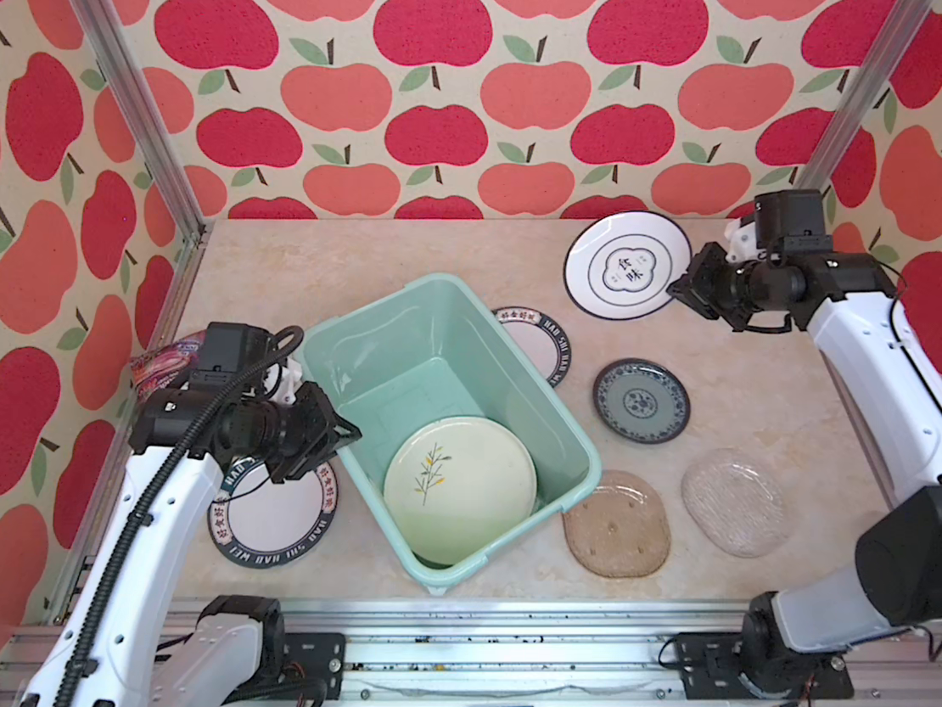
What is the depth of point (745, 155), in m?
1.152
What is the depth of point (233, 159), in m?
1.141
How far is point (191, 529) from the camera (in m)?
0.490
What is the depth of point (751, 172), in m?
1.180
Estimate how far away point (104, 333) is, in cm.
93.7
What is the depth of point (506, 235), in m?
1.227
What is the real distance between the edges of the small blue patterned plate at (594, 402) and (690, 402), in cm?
15.1
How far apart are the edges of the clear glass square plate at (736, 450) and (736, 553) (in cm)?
14.6
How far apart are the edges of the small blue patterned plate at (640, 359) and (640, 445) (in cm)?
14.3
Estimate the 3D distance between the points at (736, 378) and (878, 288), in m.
0.506
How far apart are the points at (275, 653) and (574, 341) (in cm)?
63.8
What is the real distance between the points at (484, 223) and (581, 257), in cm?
36.0
